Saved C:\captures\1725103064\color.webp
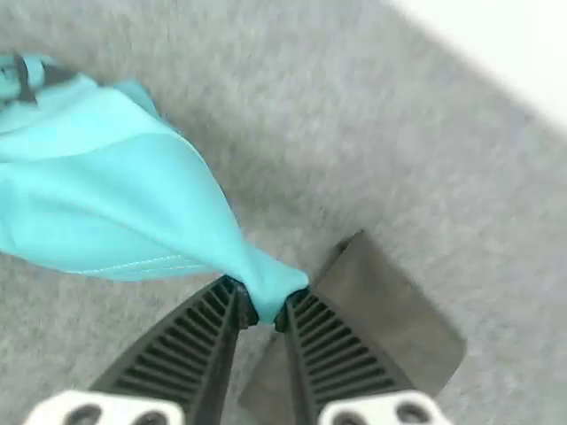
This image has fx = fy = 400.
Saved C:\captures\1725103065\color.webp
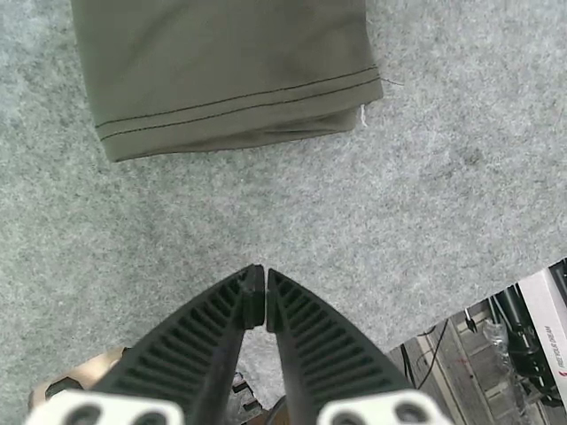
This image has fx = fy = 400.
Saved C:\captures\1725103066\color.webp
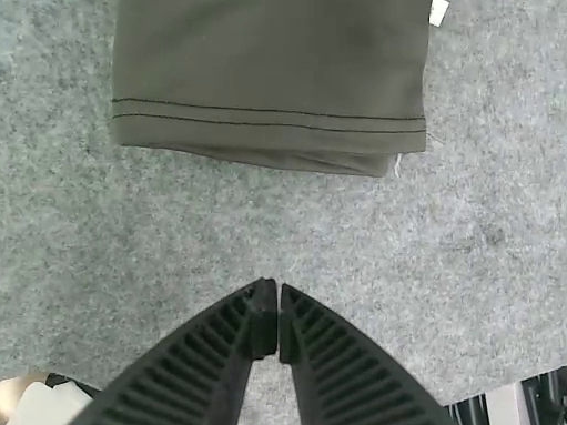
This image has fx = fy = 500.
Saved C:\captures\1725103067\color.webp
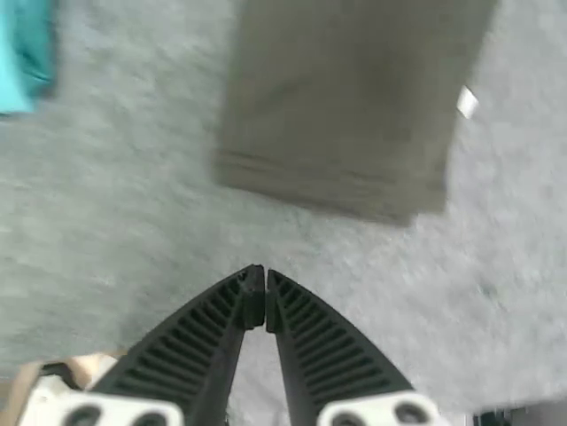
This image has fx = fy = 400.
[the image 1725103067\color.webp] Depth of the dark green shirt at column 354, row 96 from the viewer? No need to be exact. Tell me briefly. 248 mm or so.
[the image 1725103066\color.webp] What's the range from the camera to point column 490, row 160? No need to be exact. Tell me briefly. 301 mm from the camera.
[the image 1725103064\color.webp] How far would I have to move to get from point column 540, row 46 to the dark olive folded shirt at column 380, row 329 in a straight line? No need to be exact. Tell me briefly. Approximately 326 mm.
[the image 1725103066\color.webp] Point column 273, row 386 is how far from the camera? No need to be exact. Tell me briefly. Roughly 288 mm.
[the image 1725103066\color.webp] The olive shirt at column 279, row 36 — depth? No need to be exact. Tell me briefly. It's 244 mm away.
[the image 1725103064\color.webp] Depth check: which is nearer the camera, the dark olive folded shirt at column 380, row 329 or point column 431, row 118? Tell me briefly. The dark olive folded shirt at column 380, row 329 is closer.
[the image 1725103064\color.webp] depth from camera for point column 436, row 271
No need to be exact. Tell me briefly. Roughly 403 mm.
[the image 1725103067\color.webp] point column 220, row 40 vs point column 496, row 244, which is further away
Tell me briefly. Point column 496, row 244 lies farther out.
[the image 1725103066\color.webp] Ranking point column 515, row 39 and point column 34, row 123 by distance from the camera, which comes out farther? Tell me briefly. I'd go with point column 515, row 39.
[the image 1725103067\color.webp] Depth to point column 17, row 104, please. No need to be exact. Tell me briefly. Close to 227 mm.
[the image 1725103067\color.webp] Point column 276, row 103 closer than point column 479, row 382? Yes
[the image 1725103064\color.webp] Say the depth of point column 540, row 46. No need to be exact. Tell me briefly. I'd say 404 mm.
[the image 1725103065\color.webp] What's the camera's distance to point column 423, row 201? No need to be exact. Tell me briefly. About 273 mm from the camera.
